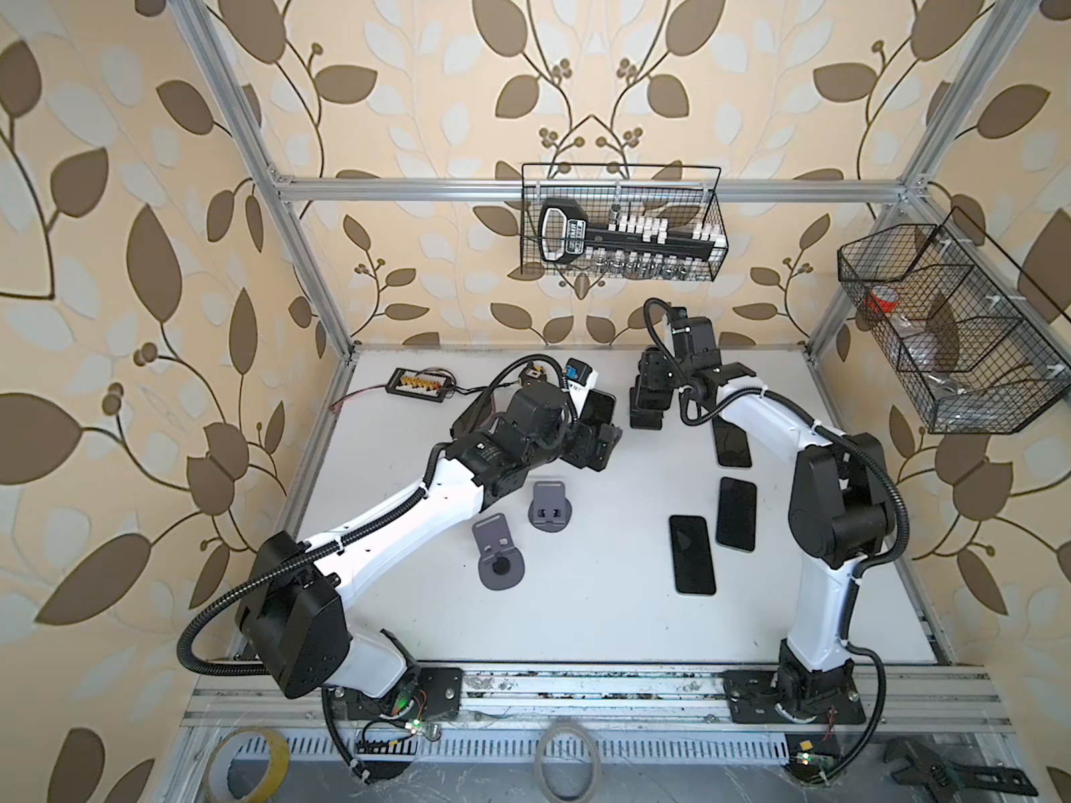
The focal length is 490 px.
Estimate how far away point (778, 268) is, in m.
1.086
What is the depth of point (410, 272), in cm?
110.2
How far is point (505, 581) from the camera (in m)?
0.872
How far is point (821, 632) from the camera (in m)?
0.606
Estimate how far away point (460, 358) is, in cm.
122.9
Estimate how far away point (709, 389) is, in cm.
70.8
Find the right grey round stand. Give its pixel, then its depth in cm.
(549, 510), 90.2 cm
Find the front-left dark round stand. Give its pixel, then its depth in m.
(501, 565), 0.876 m
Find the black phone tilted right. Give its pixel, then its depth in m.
(735, 511), 0.931 m
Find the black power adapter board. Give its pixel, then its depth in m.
(432, 383), 1.135 m
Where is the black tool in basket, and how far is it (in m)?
(566, 233), 0.859 m
